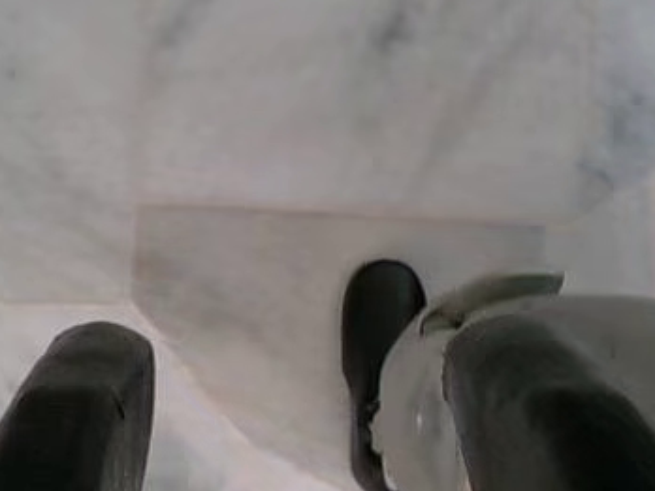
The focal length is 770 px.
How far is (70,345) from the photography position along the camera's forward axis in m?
0.090

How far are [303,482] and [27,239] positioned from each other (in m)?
0.306

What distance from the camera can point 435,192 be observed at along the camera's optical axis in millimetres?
649

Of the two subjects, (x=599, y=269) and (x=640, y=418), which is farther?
(x=599, y=269)

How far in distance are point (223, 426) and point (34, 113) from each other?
0.986 feet

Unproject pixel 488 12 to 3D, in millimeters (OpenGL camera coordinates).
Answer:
(128, 187, -651)

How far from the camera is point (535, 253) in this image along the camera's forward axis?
2.124 ft

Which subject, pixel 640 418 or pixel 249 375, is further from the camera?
pixel 249 375

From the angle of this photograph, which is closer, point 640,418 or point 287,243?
point 640,418

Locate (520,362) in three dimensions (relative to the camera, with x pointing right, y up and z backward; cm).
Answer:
(2.2, -1.3, -8.9)

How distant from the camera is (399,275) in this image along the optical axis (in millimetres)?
621

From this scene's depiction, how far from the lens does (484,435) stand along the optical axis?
9.1 cm

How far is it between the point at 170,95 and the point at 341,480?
13.69 inches

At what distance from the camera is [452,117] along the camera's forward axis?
25.49 inches

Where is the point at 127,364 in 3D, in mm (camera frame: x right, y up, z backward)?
(-23, -13, -85)

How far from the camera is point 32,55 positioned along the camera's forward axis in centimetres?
62.0

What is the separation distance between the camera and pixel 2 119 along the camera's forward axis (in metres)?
0.618

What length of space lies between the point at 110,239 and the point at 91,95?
0.391 feet

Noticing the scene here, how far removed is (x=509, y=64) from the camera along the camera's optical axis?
651mm

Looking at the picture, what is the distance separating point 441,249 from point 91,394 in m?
0.582

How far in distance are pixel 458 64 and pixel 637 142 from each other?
15.7 cm
